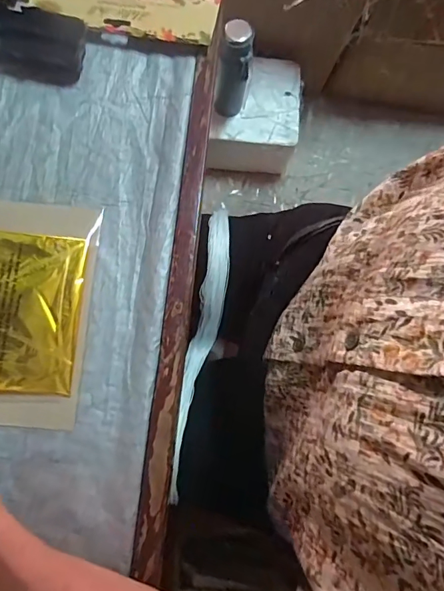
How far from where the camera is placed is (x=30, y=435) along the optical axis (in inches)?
14.04

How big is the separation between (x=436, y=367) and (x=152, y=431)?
8.67 inches

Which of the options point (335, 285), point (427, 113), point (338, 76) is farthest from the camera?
point (427, 113)

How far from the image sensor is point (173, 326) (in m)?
0.361

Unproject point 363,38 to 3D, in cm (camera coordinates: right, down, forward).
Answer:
(31.9, -58.9, 94.7)

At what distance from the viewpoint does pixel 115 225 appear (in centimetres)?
38.2

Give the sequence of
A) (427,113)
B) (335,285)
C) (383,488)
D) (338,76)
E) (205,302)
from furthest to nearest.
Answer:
(427,113)
(338,76)
(205,302)
(335,285)
(383,488)

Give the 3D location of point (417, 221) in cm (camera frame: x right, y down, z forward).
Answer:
(12.0, -4.7, 27.1)

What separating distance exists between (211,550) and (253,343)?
395 mm

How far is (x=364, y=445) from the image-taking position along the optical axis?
23.7 centimetres

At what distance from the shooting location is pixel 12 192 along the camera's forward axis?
37.9cm

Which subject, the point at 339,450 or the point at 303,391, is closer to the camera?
the point at 339,450

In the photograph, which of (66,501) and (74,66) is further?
(74,66)

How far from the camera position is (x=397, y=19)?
895 millimetres

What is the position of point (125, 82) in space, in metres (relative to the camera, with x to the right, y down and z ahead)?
(-0.097, -0.213, 0.399)

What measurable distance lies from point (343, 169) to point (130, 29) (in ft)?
2.933

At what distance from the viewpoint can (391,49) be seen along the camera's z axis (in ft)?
3.181

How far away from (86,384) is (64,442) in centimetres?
4.9

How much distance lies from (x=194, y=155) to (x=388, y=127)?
1.033m

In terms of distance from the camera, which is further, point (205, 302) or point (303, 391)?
point (205, 302)

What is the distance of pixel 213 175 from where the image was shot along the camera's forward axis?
1.131 m

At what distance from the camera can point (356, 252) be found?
326mm

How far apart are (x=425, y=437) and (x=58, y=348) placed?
27.9 centimetres
